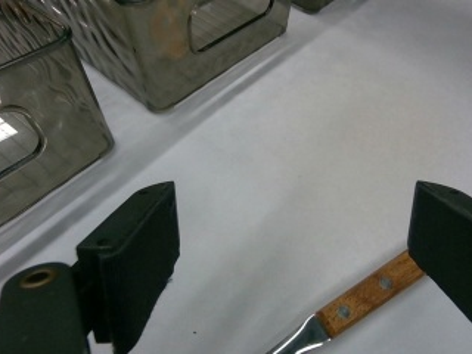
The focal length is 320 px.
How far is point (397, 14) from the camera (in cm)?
32.8
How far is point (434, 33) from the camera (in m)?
0.315
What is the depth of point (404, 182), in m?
0.207
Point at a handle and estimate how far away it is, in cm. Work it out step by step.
Location: (368, 292)
Opposite edges: (361, 282), (377, 306)
Apparent size = sqrt((377 - 361)^2 + (306 - 282)^2) = 29 px
Physical size: about 1.3 cm
Distance from the camera = focal length * physical size / apparent size = 320 * 1.3 / 29 = 14.3 cm
